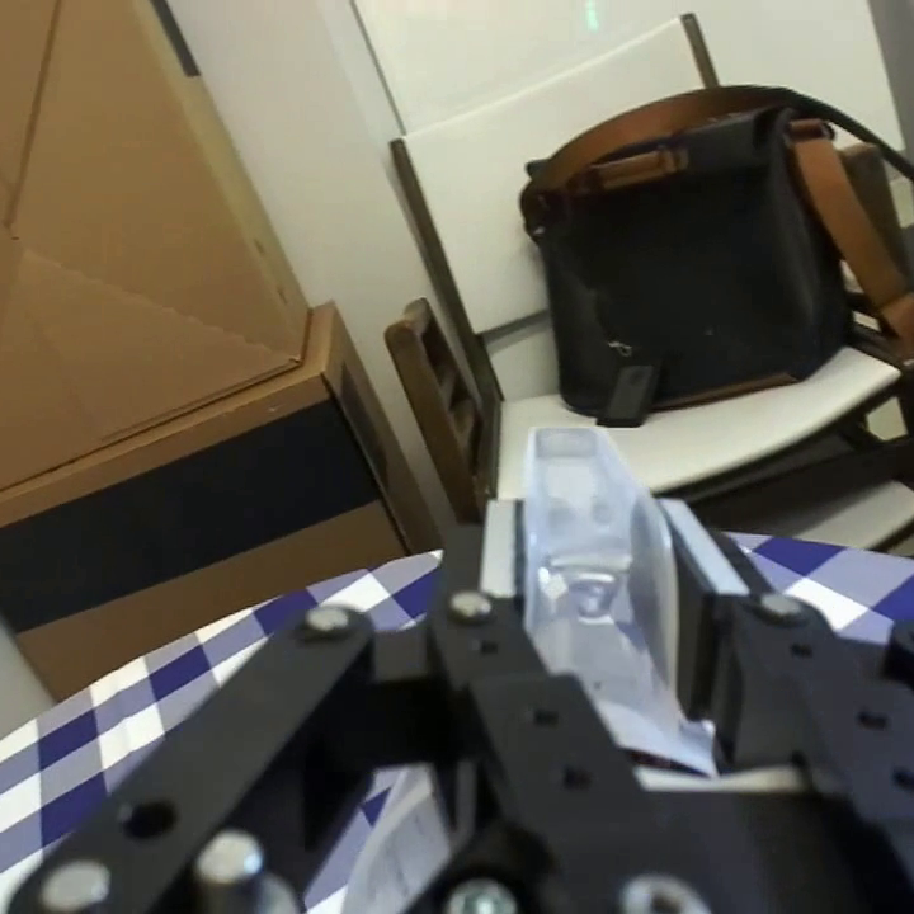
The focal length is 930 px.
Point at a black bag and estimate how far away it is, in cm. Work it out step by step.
Location: (696, 220)
Edge pixels: (750, 87), (797, 379)
Span in pixels = √((797 - 750)² + (379 - 87)²) = 296 px
Actual span ≈ 34.1 cm
Distance = focal length · actual span / span in pixels = 930 · 34.1 / 296 = 107.1 cm
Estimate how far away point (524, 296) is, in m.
1.348
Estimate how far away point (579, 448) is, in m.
0.178
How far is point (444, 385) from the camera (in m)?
1.108
